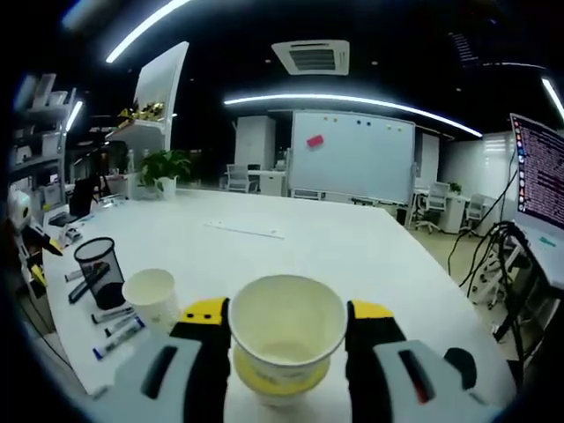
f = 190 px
Could you estimate how far point [198, 294] is from the camera? Tell me briefly. Somewhere near 0.26 m.
What is the distance between point [327, 69] and point [294, 55], measured point to point? Answer in a sentence. They're about 0.59 m apart.
Find the depth of point [327, 69]. Tell me briefly. Looks like 2.12 m.
